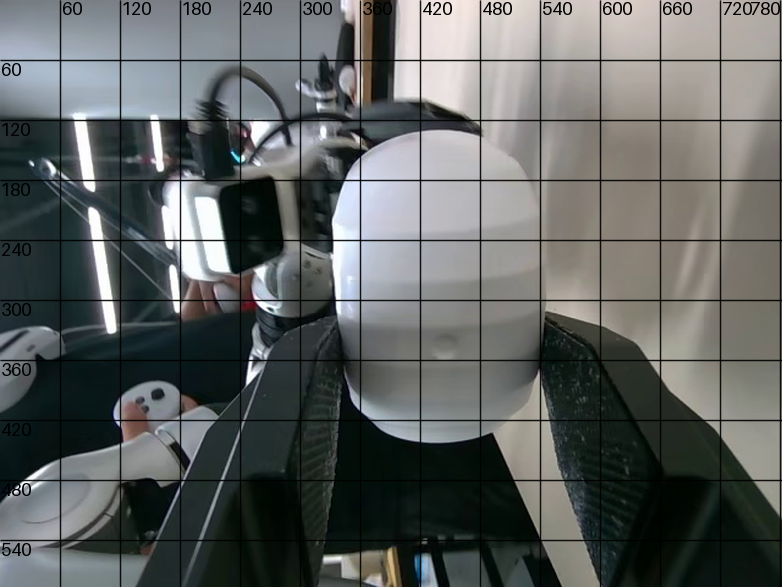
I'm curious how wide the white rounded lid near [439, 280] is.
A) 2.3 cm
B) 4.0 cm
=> B
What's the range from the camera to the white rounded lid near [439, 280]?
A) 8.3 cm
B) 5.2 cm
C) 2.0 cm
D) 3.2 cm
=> A
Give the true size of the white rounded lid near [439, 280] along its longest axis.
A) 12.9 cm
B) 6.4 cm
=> B
